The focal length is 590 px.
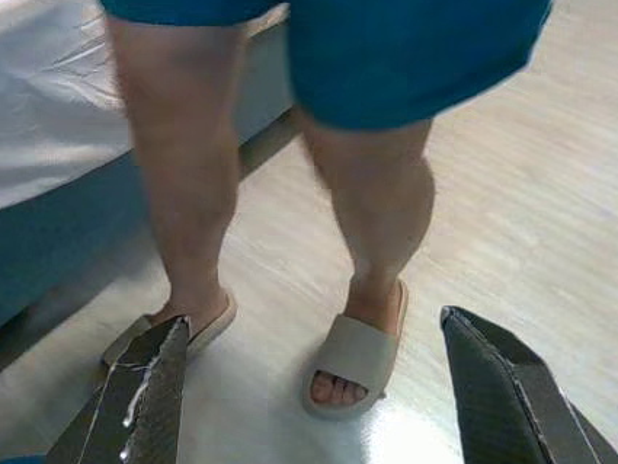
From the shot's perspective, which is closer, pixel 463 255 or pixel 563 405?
pixel 563 405

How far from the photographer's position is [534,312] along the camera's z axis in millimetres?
908

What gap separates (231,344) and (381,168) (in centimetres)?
45.4

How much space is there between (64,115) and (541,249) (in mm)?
752

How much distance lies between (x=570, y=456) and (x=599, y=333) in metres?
0.91

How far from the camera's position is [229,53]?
484 millimetres

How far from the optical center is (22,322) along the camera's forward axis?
2.859ft

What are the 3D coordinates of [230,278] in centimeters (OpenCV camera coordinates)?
(-12.4, 7.3, 93.6)

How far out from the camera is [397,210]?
22.83 inches

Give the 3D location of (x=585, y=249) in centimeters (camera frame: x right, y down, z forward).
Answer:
(44.9, 2.8, 99.5)

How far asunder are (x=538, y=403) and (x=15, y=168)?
2.258 ft

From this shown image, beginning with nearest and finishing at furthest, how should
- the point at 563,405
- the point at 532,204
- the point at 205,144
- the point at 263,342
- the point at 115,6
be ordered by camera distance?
the point at 563,405 < the point at 115,6 < the point at 205,144 < the point at 263,342 < the point at 532,204

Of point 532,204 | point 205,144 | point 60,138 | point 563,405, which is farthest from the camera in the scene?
point 532,204

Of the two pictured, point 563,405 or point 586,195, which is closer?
point 563,405

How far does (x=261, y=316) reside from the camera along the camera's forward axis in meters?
0.89

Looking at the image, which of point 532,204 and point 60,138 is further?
point 532,204

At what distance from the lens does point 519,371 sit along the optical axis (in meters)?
0.09

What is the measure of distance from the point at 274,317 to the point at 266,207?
8.98 inches

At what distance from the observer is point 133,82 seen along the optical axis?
0.49 metres

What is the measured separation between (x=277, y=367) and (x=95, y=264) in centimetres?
34.7

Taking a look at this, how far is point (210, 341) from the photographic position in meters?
0.86

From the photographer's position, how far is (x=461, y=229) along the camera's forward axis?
101.8cm

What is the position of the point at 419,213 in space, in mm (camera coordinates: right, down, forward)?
(113, -19, 620)
